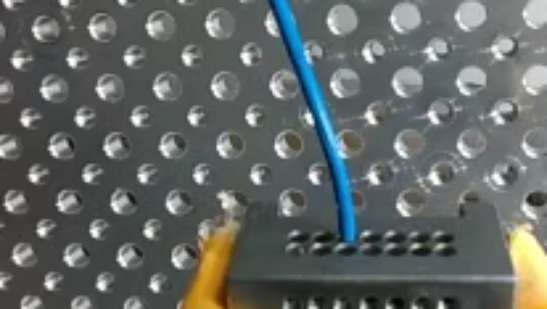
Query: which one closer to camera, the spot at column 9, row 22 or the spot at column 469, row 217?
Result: The spot at column 469, row 217
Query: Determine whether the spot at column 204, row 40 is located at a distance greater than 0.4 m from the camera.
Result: No
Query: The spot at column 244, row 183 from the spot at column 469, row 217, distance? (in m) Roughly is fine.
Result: 0.15 m
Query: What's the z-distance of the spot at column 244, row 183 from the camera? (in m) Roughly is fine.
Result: 0.27 m
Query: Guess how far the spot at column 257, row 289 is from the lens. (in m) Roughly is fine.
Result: 0.11 m
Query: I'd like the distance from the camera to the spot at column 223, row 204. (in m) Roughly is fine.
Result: 0.27 m
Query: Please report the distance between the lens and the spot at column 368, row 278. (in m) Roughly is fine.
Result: 0.11 m
